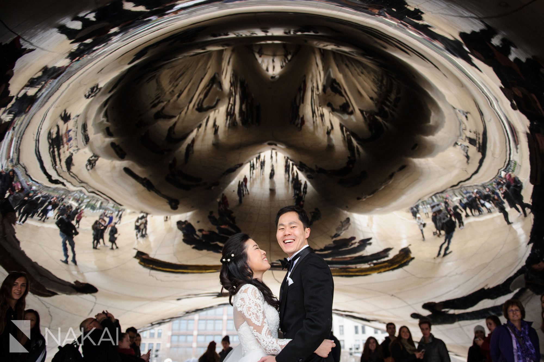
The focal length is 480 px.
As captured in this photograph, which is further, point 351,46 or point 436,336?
point 436,336

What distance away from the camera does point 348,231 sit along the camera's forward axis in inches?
208

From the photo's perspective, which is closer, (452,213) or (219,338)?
(452,213)

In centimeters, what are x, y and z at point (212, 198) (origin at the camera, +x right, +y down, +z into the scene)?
(-67, 20, 535)

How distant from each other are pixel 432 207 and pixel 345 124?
1.24m

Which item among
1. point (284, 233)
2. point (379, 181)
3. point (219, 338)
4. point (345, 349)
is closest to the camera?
point (284, 233)

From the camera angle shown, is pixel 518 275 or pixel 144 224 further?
pixel 144 224

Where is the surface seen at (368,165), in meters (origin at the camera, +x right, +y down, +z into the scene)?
(1.01, -0.16, 5.01)

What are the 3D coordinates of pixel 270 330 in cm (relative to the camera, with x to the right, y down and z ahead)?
(-1, 66, 211)

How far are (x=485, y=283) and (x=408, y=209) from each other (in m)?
1.01

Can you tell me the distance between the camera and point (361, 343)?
20.0m

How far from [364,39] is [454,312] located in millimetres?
3073

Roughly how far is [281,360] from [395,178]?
3.31 metres

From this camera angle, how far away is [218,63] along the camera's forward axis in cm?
489

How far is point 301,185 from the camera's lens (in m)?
5.42

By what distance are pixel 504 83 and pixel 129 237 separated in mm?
3705

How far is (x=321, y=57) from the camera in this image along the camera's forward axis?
476 centimetres

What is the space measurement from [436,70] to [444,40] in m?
0.65

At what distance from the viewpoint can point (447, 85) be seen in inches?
142

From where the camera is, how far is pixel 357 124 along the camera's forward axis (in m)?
4.97

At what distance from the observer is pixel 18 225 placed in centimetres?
392

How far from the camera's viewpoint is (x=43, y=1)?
222 centimetres

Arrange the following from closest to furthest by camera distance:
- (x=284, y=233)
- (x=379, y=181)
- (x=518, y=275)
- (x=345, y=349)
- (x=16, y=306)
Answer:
(x=284, y=233) → (x=16, y=306) → (x=518, y=275) → (x=379, y=181) → (x=345, y=349)
